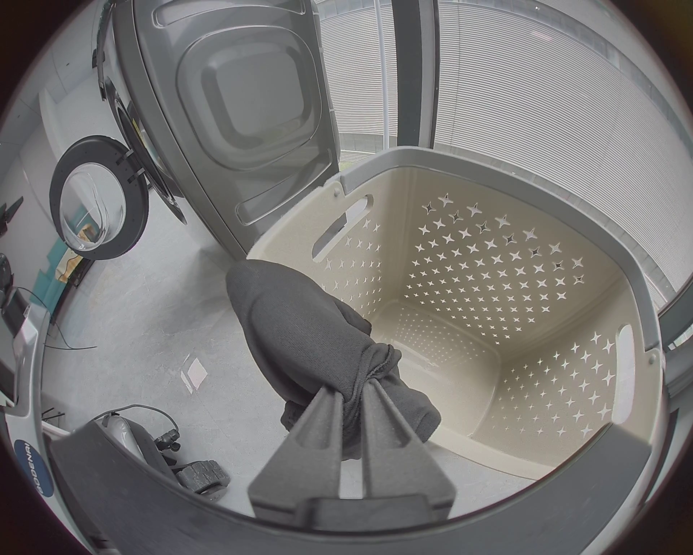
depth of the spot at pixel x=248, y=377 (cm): 38.8
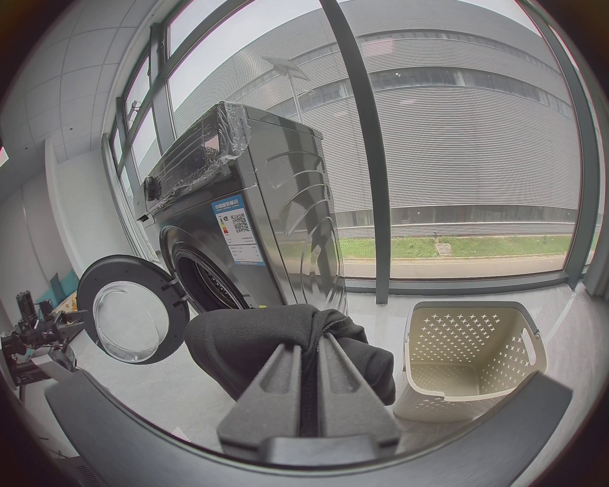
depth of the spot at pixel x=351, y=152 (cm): 65.1
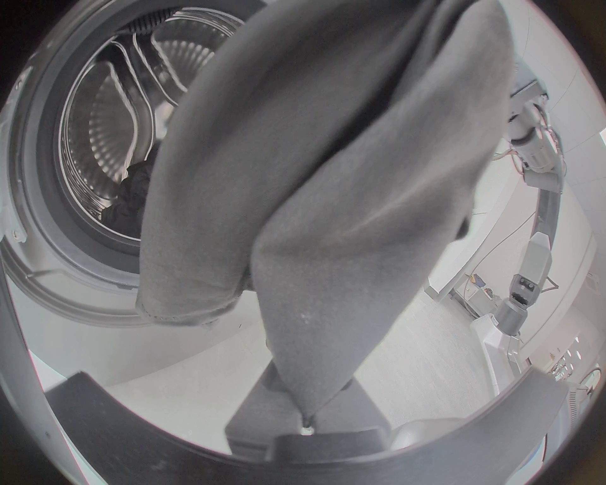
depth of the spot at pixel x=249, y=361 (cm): 38.3
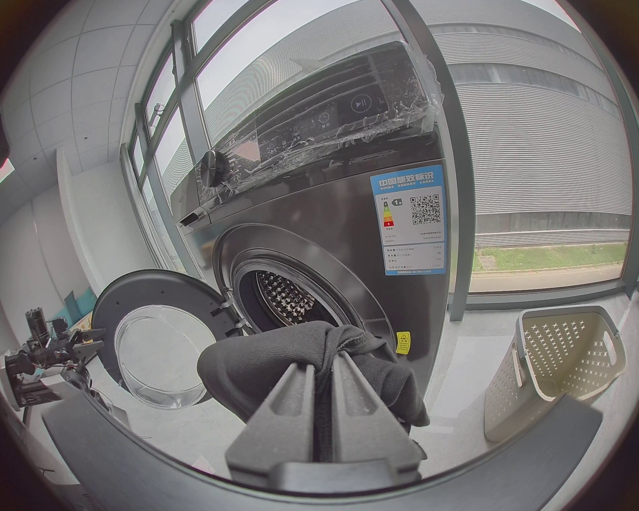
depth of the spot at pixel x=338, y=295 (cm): 25.7
